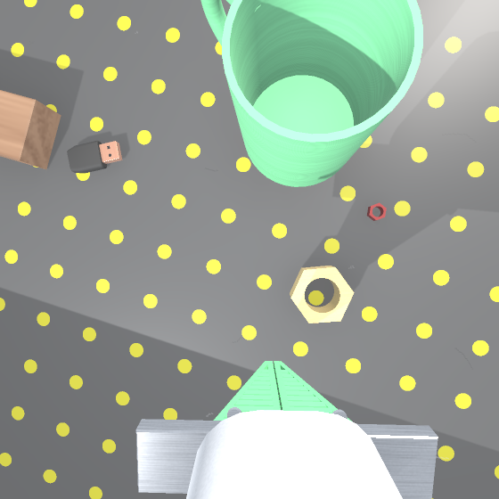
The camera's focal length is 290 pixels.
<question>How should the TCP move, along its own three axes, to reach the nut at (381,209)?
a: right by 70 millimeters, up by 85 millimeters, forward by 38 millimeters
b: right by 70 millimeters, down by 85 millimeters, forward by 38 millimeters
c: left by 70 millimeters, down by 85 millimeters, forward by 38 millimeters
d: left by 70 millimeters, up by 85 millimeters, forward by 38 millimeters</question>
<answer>a</answer>
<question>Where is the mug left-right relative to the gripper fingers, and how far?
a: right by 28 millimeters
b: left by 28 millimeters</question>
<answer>a</answer>
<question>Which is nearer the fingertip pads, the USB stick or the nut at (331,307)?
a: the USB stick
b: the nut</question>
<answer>b</answer>
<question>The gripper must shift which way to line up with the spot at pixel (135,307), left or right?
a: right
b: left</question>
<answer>b</answer>
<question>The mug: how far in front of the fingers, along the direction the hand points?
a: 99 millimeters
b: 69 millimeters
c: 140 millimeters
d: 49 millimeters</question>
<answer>d</answer>
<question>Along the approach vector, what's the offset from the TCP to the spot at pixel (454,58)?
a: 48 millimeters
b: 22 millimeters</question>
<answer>a</answer>
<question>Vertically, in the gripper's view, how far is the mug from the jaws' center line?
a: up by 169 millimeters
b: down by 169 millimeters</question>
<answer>a</answer>
